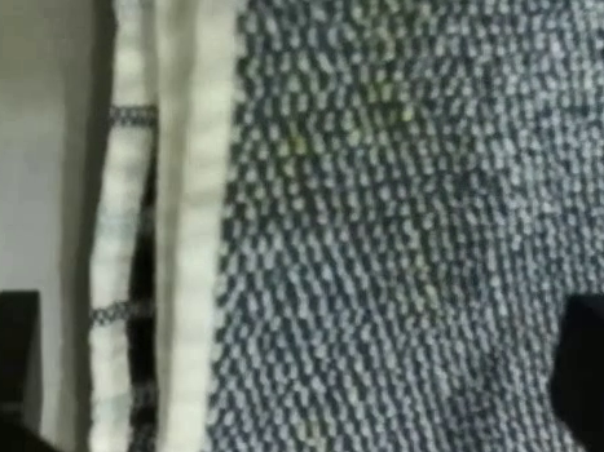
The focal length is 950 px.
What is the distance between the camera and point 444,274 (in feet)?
0.580

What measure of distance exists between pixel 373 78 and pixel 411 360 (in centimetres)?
5.6

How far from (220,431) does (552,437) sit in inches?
3.14

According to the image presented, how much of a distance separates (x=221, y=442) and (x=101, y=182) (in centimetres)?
5.0

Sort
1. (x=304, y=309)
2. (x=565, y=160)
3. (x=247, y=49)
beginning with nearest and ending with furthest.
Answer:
(x=247, y=49) → (x=304, y=309) → (x=565, y=160)

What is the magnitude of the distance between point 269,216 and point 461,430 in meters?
0.068

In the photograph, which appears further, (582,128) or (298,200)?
(582,128)

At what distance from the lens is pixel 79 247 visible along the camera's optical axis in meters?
0.171

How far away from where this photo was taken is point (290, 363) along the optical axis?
169 mm

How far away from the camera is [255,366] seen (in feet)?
0.539

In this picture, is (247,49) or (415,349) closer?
(247,49)

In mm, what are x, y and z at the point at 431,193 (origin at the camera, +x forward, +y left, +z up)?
(169, -21, 6)

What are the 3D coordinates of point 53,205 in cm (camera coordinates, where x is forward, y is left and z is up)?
(16.5, 4.4, 0.4)

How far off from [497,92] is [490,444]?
0.243 feet

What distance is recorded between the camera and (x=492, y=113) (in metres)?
0.169

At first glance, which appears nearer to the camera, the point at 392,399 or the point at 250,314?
the point at 250,314

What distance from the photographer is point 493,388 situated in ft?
0.642

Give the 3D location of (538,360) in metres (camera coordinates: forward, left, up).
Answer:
(0.201, -0.046, -0.027)

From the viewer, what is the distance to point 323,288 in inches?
6.50

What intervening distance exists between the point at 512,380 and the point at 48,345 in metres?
0.092

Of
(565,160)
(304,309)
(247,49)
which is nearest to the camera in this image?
(247,49)

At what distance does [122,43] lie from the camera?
0.493ft

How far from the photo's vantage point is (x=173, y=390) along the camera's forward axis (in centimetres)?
15.9
